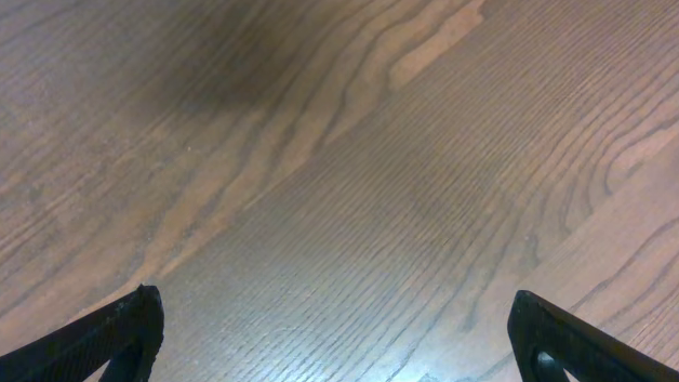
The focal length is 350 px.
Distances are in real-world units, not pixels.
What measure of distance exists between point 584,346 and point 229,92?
0.255 metres

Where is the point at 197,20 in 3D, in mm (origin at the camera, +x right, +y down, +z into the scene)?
(-108, -130, 263)

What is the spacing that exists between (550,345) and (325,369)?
0.208 m

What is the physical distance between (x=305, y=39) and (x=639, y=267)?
330 mm

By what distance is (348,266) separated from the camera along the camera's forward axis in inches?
10.33

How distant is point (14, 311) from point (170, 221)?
0.117 meters

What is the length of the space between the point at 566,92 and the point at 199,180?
11.99 inches

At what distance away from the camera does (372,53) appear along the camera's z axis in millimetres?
277

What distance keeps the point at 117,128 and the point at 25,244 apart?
0.330ft

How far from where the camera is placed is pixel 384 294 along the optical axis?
26.4 centimetres

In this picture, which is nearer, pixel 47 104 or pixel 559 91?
pixel 47 104

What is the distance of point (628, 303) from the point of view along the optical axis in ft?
0.942

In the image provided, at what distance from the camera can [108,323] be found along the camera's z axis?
73 mm

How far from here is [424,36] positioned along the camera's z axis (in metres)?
0.283

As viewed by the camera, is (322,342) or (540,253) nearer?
(322,342)

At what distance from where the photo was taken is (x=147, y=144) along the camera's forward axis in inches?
9.94

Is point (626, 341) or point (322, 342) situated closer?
point (322, 342)

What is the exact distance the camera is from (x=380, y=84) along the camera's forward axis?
0.904ft

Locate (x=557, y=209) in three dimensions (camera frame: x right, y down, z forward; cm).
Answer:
(17.7, 1.5, 28.5)

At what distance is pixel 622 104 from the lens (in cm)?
29.9

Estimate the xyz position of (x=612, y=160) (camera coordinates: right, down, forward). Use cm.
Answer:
(22.9, -2.5, 29.4)
